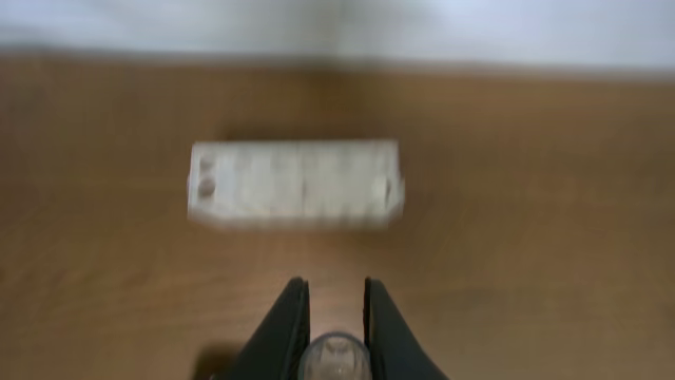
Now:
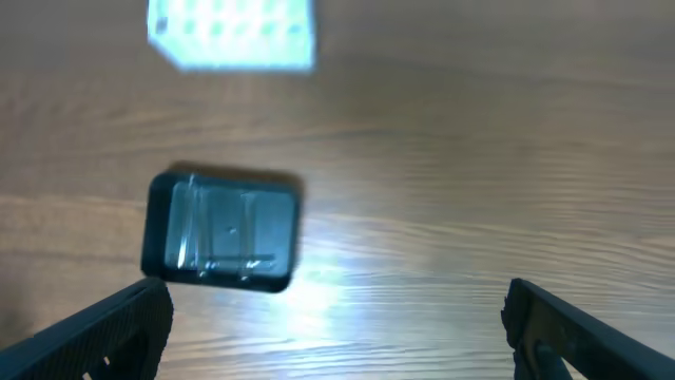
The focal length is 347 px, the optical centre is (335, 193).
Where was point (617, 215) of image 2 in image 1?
out of view
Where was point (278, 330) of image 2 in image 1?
out of view
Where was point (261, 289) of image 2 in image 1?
out of view
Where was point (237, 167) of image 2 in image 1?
hidden
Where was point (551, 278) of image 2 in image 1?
out of view
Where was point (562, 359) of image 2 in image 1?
on the gripper
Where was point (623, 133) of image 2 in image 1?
out of view
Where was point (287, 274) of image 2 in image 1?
out of view
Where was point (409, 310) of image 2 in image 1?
out of view
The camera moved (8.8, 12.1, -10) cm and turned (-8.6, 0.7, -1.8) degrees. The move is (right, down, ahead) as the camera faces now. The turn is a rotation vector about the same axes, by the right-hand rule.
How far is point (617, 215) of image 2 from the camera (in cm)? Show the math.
Same point in image 1: out of view, so can't triangulate
Depth by eye ≈ 46.6 cm
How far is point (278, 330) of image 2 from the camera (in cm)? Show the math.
Same point in image 1: out of view, so can't triangulate
Depth by eye ≈ 44.8 cm
